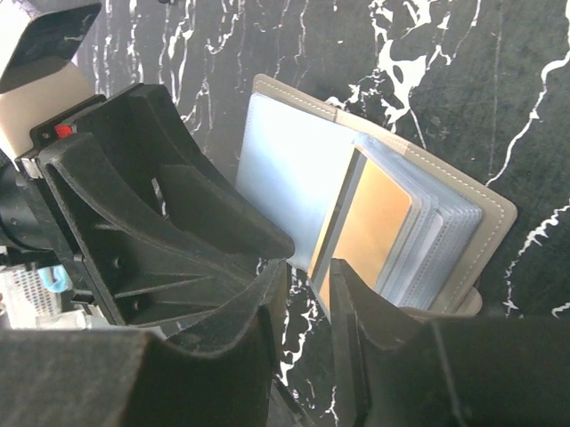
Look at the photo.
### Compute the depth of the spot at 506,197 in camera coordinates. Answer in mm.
149 millimeters or so.

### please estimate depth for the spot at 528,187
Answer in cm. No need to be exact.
Depth: 14 centimeters.

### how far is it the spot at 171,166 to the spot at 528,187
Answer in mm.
I get 171 millimeters.

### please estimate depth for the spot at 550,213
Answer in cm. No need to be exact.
It's 14 centimeters away.

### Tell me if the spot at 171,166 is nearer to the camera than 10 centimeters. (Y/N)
N

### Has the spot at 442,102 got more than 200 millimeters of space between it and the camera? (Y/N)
N

